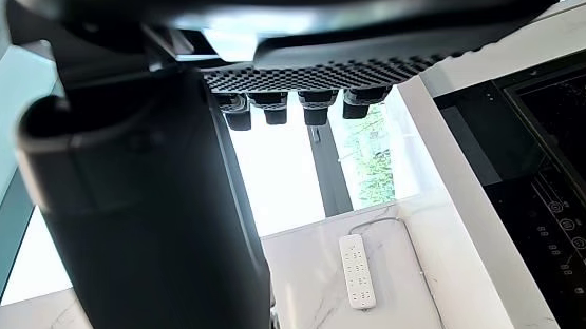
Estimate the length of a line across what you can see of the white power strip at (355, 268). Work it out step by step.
True span ≈ 22.1 cm
Edge pixels: (349, 234), (364, 309)
Apparent span = sqrt((364 - 349)^2 + (309 - 234)^2) = 76 px
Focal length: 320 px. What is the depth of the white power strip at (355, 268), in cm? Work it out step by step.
Depth = focal length * true span / apparent span = 320 * 22.1 / 76 = 93.1 cm
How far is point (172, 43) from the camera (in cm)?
6.0
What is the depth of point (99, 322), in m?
0.055
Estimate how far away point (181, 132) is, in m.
0.052
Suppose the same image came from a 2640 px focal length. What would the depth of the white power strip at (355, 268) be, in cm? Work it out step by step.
Depth = focal length * true span / apparent span = 2640 * 22.1 / 76 = 767.7 cm
